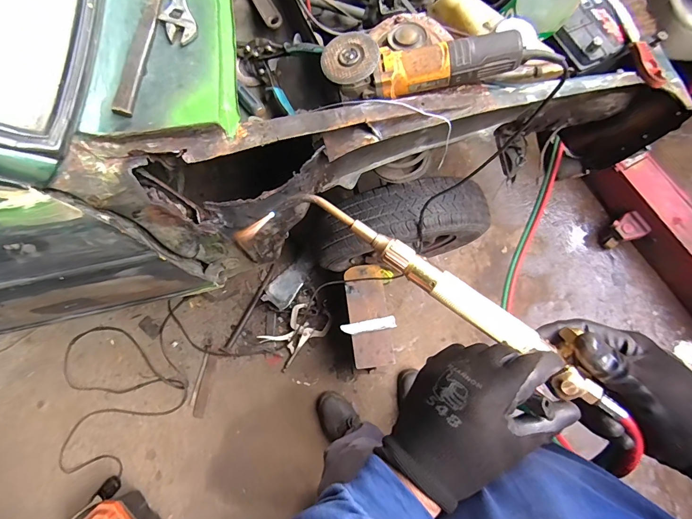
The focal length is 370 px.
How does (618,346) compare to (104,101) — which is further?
(104,101)

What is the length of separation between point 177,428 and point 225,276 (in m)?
0.700

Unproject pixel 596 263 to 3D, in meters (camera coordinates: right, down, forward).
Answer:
(1.050, 0.016, 1.580)

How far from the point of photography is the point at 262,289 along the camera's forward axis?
1445mm

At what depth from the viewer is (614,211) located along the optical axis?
156.9cm

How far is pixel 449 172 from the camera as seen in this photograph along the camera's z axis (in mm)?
1651

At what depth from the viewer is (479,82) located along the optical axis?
593 mm

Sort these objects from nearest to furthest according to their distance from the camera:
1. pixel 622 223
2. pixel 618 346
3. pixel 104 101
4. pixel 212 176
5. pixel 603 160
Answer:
1. pixel 618 346
2. pixel 104 101
3. pixel 603 160
4. pixel 212 176
5. pixel 622 223

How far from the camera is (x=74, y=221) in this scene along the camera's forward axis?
0.472 m

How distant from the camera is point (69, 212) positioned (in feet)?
1.538

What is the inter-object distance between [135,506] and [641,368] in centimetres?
149.1

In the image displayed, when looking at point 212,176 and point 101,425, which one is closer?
point 212,176

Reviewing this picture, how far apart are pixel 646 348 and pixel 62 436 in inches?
66.62

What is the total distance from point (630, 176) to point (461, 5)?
1.272 m

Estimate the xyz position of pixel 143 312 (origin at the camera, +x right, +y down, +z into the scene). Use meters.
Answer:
(-0.785, 0.205, 1.430)

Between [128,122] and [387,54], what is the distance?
370 millimetres

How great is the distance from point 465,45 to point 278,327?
113.2 centimetres

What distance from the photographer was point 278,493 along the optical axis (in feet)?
4.126

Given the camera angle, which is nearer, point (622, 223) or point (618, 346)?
point (618, 346)

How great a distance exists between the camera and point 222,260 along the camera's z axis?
2.889 ft

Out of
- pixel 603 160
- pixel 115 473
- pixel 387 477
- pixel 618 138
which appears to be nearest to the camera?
pixel 387 477

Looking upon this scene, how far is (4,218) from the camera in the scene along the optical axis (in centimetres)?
45.6

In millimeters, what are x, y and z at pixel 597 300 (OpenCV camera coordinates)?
(1035, 167, 1553)
